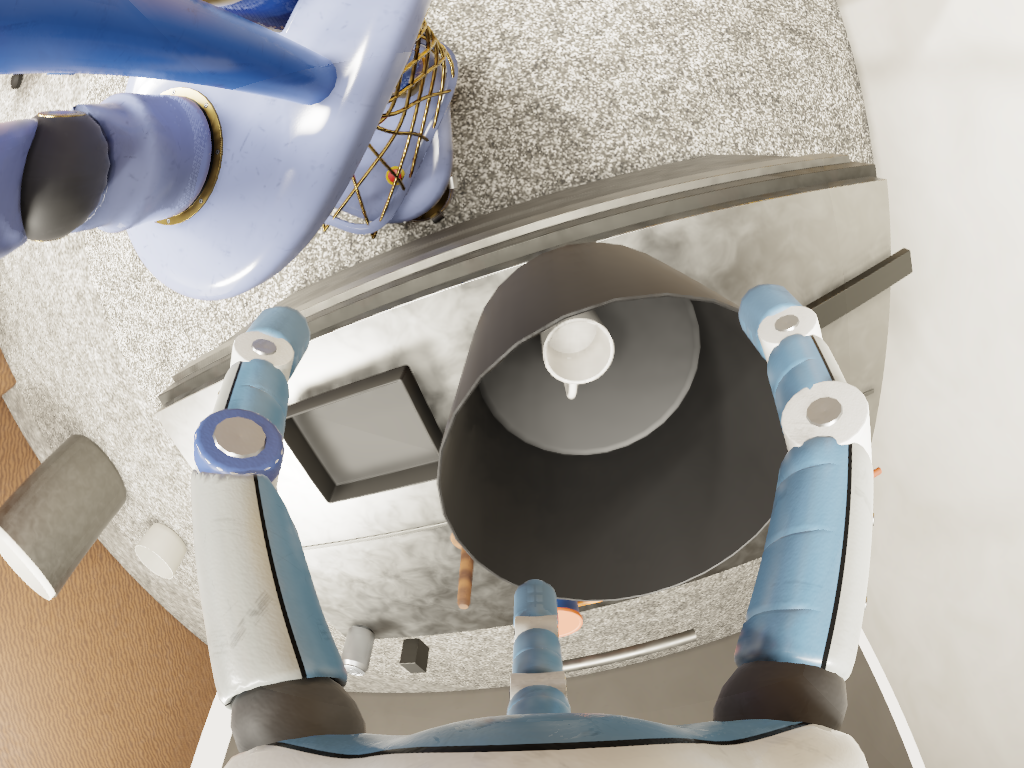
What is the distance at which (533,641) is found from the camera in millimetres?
134

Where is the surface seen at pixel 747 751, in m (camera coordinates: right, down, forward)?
(0.022, 0.035, 0.026)

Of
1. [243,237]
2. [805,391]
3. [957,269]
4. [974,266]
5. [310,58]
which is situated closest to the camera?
[805,391]

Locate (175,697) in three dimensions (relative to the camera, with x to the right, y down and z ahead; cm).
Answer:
(-284.0, 264.6, 213.0)

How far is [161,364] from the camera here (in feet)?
4.661

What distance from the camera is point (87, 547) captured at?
142.1 centimetres

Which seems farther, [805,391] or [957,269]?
[957,269]

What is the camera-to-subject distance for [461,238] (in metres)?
0.843

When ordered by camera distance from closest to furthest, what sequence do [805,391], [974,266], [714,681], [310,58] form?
[805,391], [310,58], [974,266], [714,681]

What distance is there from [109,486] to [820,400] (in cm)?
288.7

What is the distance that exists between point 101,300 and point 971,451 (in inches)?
139.02

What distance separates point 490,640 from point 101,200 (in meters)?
2.731

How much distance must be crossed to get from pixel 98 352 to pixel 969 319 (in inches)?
138.62

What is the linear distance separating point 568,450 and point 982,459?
1556 millimetres

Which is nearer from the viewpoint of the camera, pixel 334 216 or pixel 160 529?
pixel 334 216

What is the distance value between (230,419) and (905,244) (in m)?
1.855

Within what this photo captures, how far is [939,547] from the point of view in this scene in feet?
3.500

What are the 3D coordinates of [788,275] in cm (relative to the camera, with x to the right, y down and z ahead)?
(42.0, -16.5, 54.6)

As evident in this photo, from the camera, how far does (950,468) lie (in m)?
1.008

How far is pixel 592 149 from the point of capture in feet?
3.648

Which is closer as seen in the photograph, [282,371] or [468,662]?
[282,371]

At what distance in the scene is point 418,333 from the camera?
0.592 meters

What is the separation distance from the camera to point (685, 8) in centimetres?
87.2
